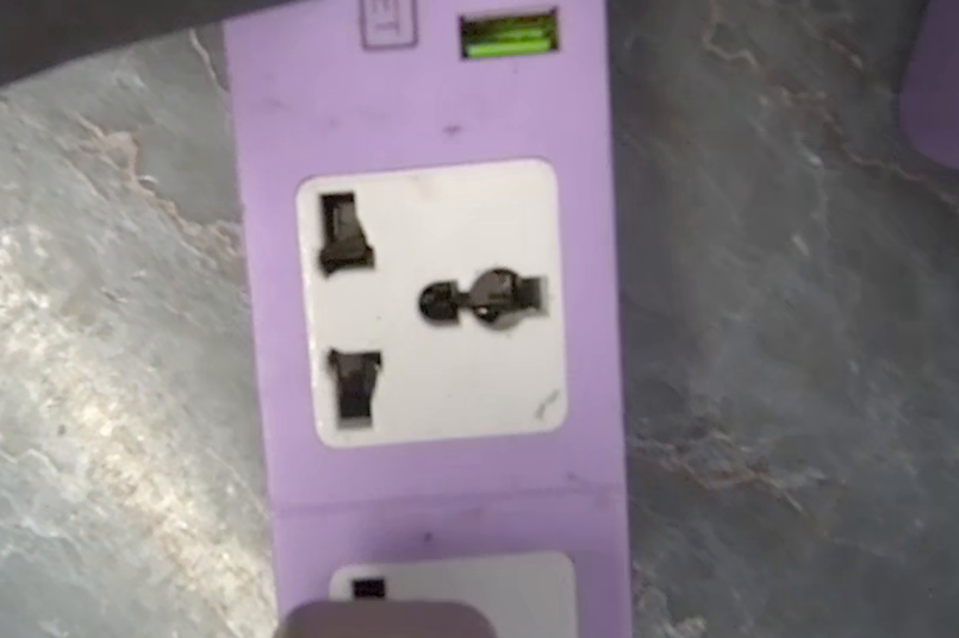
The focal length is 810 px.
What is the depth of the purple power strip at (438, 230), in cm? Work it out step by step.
Real size ~ 4.8 cm
Edges: (245, 239), (612, 223)
Apparent size = sqrt((612 - 245)**2 + (239 - 223)**2) = 367 px
Distance = focal length * real size / apparent size = 810 * 4.8 / 367 = 10.6 cm
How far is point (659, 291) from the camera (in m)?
0.14
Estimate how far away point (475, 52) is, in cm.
10.4
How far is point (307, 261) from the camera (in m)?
0.10
